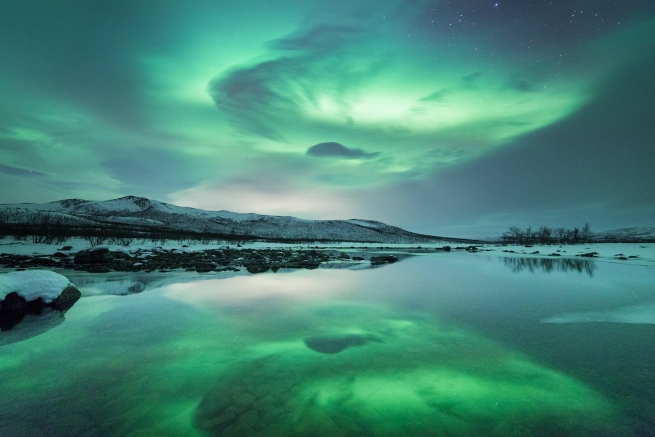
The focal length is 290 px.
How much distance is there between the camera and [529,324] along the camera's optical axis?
22.2 feet

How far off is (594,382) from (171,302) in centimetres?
990

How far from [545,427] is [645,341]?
4.50 metres

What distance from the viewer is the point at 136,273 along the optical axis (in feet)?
50.3

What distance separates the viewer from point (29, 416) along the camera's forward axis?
3252 mm

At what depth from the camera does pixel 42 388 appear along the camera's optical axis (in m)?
3.88

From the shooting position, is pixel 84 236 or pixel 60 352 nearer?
pixel 60 352

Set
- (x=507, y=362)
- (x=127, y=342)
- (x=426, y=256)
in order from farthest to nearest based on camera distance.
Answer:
1. (x=426, y=256)
2. (x=127, y=342)
3. (x=507, y=362)

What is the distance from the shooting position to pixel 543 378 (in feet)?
13.8

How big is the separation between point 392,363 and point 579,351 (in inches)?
133

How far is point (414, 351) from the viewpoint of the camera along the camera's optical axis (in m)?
5.32

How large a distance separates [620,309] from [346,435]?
30.5ft

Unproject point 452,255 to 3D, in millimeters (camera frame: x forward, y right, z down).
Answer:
(39156, 17031, 5083)

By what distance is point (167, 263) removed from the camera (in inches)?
779

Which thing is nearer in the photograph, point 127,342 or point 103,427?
point 103,427

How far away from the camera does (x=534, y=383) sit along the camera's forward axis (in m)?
4.11

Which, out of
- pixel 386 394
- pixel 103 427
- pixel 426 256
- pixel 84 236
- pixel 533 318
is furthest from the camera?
pixel 84 236

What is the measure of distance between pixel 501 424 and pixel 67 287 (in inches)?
456

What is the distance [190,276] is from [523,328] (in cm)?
1410

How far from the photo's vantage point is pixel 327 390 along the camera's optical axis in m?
3.95

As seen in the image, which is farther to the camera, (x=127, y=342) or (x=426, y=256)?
(x=426, y=256)

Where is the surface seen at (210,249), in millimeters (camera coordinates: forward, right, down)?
(37188, -15118, 3982)

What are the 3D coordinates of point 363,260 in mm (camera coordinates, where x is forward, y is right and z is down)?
(27844, 3509, 4090)
